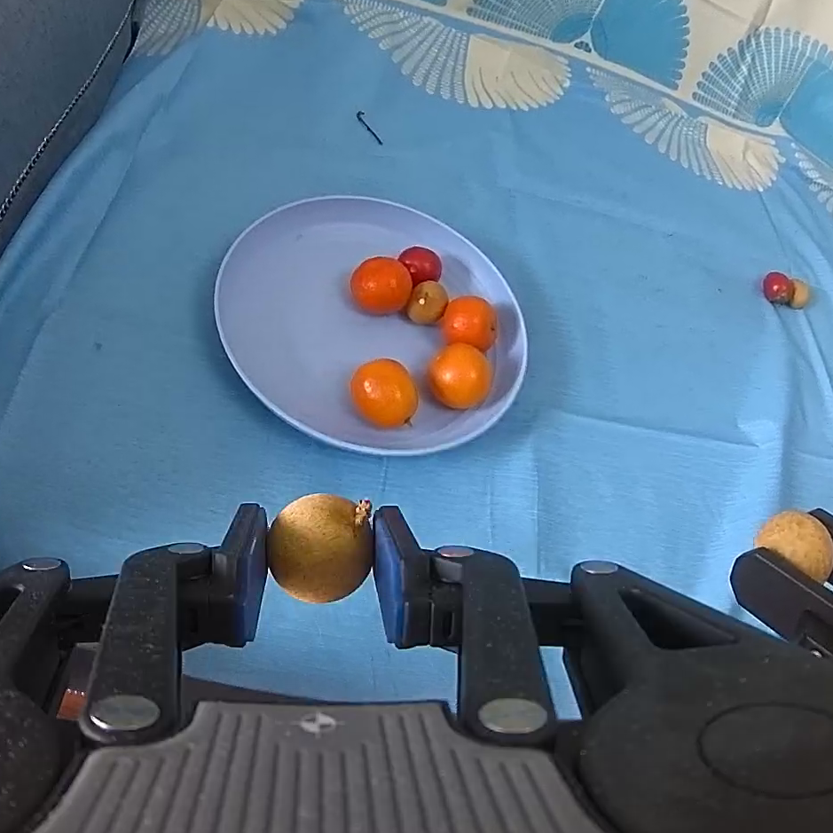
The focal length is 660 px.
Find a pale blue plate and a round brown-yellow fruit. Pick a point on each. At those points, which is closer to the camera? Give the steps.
Pale blue plate: at (294, 334), depth ≈ 39.9 cm
Round brown-yellow fruit: at (319, 538), depth ≈ 12.8 cm
Compare the depths: 12.8 < 39.9
Closer: round brown-yellow fruit
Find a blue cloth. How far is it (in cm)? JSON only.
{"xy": [679, 406], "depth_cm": 42.3}
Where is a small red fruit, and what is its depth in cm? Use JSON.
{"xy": [422, 263], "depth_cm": 42.5}
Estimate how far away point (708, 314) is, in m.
0.482
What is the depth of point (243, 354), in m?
0.376
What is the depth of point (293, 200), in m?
0.470
